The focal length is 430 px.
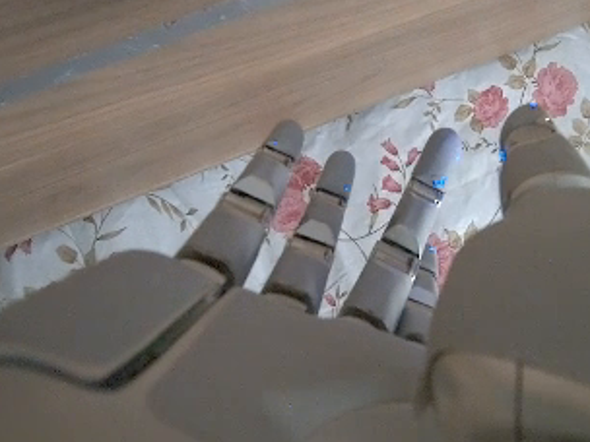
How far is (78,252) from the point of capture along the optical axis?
0.586m

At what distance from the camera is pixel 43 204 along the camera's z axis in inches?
19.17

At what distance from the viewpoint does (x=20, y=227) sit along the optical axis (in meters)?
0.527

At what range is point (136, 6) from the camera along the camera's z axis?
265 mm

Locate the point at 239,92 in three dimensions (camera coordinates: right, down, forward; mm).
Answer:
(-43, -103, 393)

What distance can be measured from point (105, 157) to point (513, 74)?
1.547 ft

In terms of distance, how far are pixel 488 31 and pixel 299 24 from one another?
9.35 inches

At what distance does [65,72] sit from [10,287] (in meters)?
0.400

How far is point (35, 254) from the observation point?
0.600 meters

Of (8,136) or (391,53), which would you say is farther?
(391,53)

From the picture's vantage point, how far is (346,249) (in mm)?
548

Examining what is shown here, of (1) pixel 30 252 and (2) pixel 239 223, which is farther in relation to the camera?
(1) pixel 30 252

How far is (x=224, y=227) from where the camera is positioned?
0.399ft

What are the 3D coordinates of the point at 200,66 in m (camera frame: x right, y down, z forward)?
(-0.064, -0.104, 0.339)

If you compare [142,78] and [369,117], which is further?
[369,117]

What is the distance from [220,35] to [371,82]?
0.667 ft

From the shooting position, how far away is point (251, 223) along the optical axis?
0.126 m

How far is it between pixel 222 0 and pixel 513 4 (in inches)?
11.49

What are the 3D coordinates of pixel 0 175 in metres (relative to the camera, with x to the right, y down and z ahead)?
(-0.224, -0.034, 0.405)

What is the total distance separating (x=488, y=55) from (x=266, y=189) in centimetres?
47.1

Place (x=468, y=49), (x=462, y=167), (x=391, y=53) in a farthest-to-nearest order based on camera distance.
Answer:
(x=462, y=167) > (x=468, y=49) > (x=391, y=53)

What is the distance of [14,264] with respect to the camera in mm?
610

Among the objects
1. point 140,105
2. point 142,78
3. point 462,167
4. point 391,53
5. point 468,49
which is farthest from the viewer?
point 462,167
